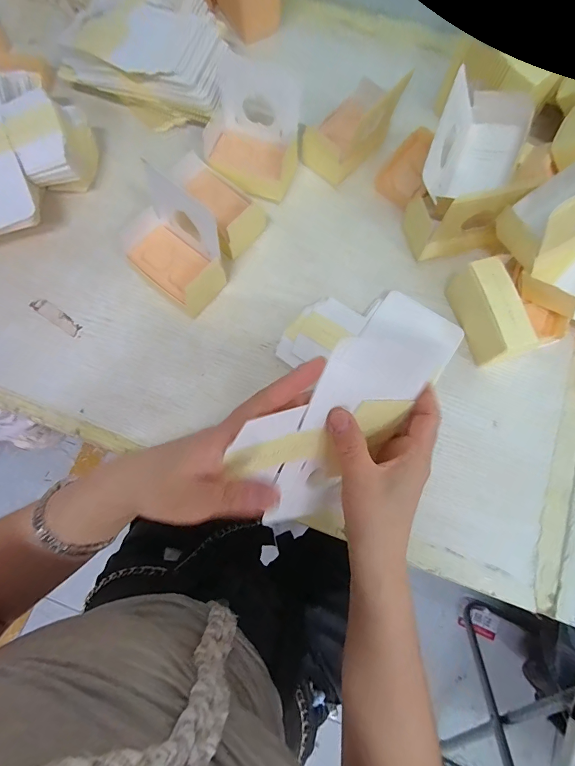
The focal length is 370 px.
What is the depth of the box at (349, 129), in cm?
44.2
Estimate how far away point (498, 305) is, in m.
0.37
